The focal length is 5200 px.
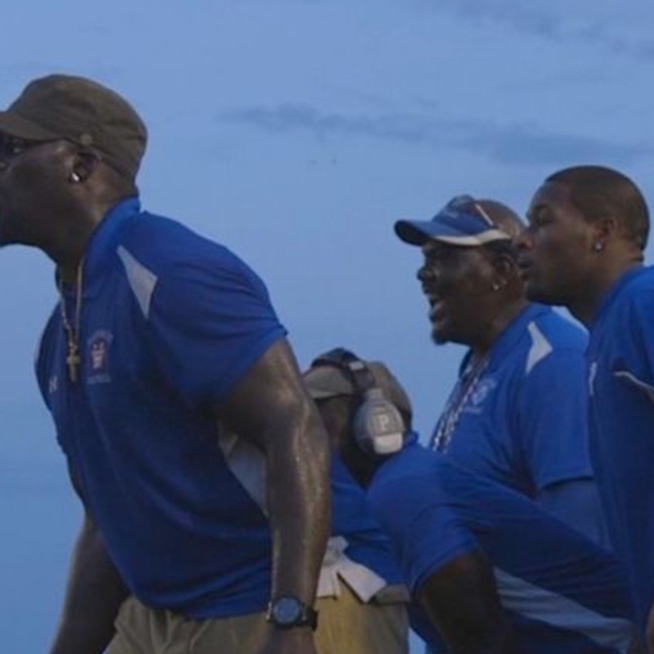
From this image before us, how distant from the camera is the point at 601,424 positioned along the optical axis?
1264 cm

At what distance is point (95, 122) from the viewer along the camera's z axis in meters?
11.5

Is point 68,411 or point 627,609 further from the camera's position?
point 627,609

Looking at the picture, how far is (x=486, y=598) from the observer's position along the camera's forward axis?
1302cm

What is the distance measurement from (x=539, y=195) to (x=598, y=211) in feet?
1.03

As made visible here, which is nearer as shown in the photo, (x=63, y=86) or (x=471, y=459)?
(x=63, y=86)

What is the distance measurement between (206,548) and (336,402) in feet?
6.98

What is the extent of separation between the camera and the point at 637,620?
41.3ft

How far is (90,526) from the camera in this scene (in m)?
12.3

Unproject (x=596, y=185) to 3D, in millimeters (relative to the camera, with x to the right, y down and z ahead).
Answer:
(721, -378, 13927)

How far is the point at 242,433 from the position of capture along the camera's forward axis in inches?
424

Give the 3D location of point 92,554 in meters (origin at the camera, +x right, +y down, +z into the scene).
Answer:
(-0.55, 0.54, 12.23)

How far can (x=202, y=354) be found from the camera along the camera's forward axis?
1074cm

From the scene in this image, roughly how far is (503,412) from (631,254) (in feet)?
2.79

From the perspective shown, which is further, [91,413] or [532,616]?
[532,616]

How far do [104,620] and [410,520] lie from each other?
40.5 inches

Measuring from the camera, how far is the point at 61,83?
1160cm

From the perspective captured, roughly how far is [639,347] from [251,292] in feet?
6.37

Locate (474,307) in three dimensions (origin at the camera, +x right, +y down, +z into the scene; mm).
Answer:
(432, -56, 15260)

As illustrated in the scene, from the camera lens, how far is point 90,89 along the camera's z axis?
1160 cm

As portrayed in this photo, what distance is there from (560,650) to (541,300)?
0.96 m
